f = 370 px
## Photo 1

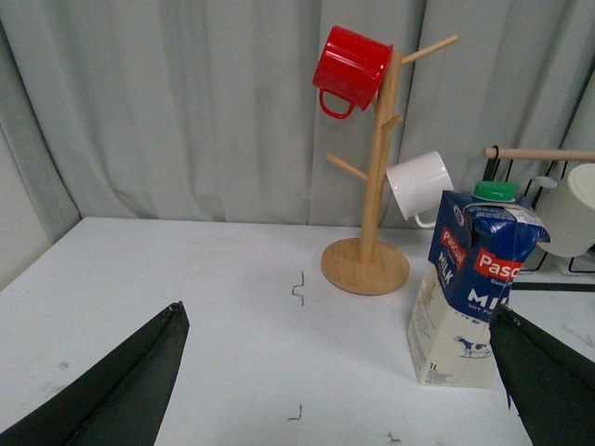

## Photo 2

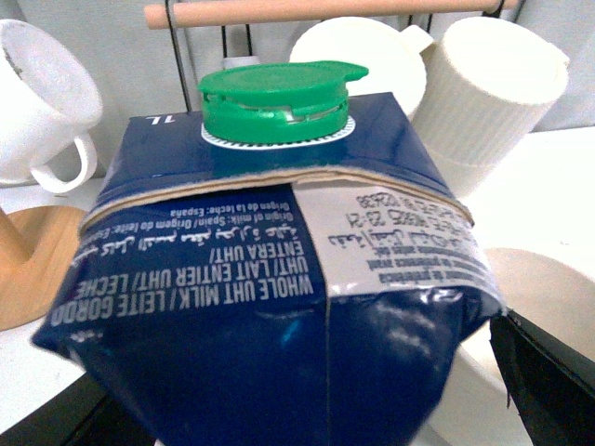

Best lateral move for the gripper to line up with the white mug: left.
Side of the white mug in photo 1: right.
